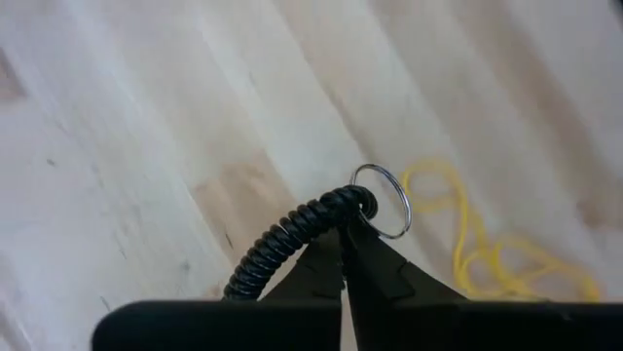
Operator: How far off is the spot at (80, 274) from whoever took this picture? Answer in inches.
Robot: Estimated at 5.9 inches.
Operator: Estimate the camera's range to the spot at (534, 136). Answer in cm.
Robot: Roughly 17.9 centimetres.
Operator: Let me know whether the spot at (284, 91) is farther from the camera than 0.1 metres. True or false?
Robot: true
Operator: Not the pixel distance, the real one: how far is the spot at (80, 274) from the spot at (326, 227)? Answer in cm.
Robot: It comes to 12.9 centimetres.
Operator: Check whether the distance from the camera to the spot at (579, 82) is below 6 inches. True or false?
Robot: false
